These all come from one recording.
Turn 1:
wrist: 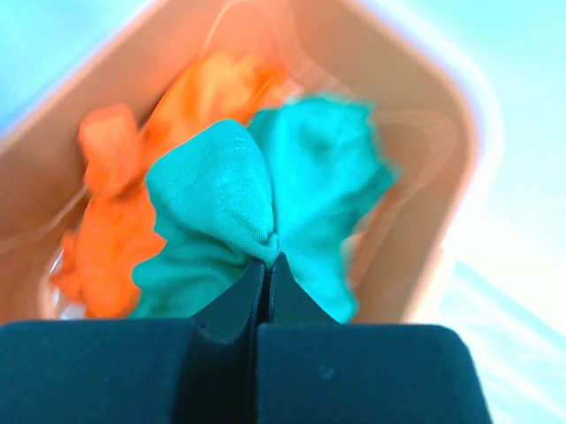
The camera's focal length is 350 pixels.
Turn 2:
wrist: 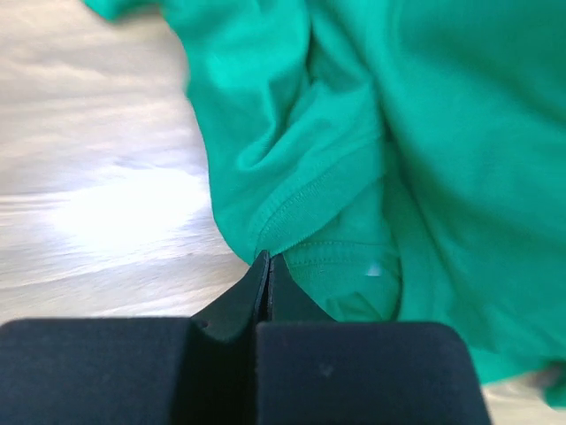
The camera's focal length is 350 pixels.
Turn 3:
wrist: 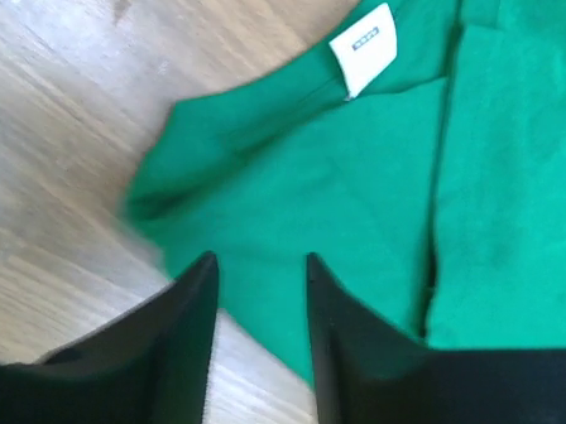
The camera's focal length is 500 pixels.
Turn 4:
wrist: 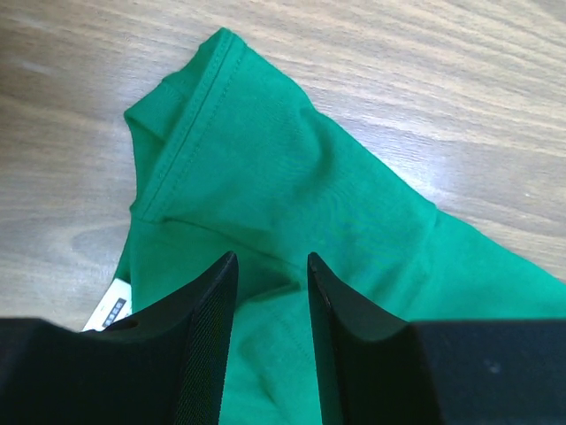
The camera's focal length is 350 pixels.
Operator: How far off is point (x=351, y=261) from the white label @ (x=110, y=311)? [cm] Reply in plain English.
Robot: approx 11.7 cm
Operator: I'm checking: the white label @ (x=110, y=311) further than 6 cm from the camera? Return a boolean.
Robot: true
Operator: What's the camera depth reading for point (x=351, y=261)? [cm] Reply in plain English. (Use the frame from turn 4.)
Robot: I'd say 17.6 cm.
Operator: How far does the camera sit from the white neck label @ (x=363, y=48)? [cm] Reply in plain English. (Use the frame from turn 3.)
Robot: 20.8 cm from the camera.
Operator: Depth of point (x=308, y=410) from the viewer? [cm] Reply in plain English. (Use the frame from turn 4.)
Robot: About 18.6 cm from the camera.
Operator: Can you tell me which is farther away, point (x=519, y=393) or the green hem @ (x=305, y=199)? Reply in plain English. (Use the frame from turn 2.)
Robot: Point (x=519, y=393) lies farther out.
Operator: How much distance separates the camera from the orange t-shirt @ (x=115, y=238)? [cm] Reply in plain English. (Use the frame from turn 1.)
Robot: Looks like 27.0 cm.
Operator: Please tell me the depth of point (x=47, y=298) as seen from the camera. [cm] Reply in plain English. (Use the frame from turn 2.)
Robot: It's about 22.5 cm away.
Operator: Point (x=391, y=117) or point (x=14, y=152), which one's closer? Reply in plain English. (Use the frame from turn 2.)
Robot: Point (x=391, y=117) is the nearer one.
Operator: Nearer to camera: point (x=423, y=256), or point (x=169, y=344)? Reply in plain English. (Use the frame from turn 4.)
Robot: Point (x=169, y=344).
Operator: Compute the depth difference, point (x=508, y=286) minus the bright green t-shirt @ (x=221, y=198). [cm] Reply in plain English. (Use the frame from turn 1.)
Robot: 33.3 cm behind.
